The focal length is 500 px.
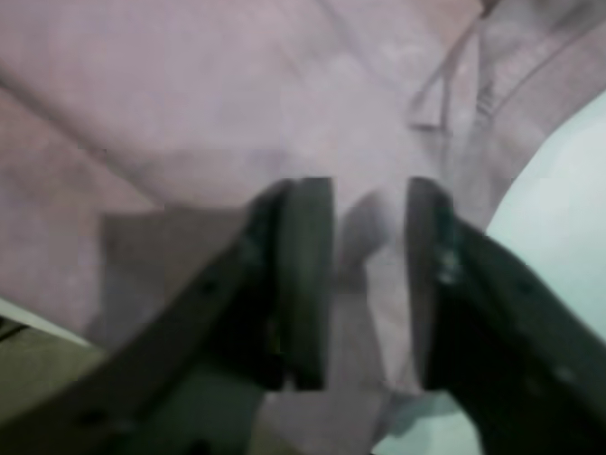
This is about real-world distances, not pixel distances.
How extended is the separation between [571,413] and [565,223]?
147 millimetres

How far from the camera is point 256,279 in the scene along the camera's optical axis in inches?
3.46

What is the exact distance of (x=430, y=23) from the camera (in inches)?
5.30

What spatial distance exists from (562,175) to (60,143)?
0.166m

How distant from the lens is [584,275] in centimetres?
18.8

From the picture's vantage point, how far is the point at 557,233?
0.600 ft

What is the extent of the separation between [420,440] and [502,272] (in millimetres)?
147

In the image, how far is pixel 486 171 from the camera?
14.7 centimetres

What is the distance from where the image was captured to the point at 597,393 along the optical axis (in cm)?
5.4

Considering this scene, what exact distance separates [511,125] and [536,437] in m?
0.103

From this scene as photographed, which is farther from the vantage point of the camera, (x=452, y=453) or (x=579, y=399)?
(x=452, y=453)

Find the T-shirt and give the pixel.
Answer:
[135, 52]

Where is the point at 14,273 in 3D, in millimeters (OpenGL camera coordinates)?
(-79, -13, -157)

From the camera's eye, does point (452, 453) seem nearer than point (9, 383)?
Yes

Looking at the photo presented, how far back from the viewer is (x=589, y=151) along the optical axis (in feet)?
0.574

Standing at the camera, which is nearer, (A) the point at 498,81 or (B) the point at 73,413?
(B) the point at 73,413

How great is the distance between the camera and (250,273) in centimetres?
8.7

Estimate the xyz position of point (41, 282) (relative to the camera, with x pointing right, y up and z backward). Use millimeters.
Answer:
(-73, -16, -158)
